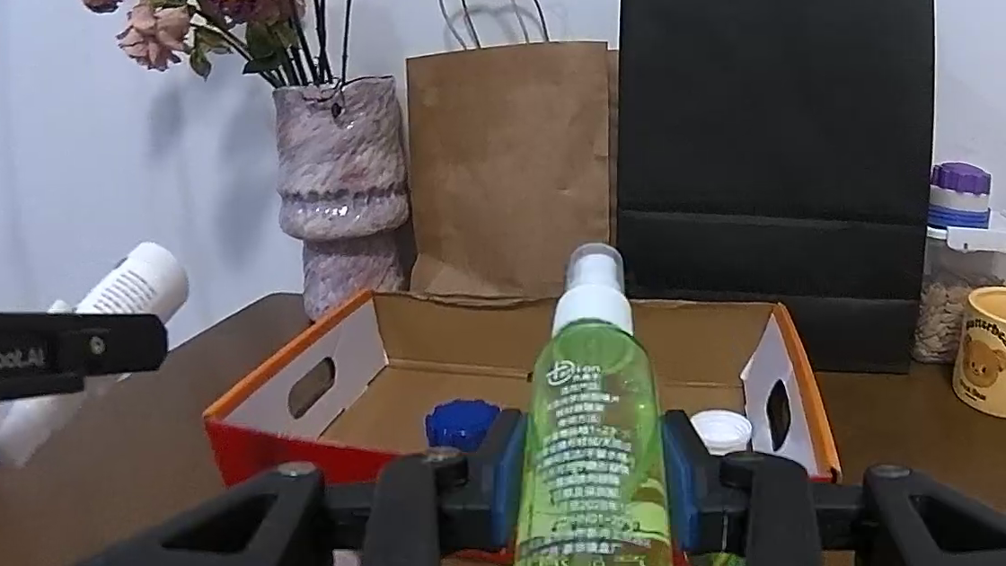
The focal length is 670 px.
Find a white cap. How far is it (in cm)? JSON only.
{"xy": [723, 428], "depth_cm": 41.7}
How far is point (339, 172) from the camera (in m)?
0.578
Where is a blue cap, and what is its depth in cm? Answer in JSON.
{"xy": [460, 422], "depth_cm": 42.8}
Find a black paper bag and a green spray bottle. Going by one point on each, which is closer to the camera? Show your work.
Black paper bag: at (777, 157), depth ≈ 50.2 cm
Green spray bottle: at (588, 428), depth ≈ 11.6 cm
Depths: 11.6 < 50.2
Closer: green spray bottle
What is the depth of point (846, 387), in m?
0.503
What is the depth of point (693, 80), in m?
0.503
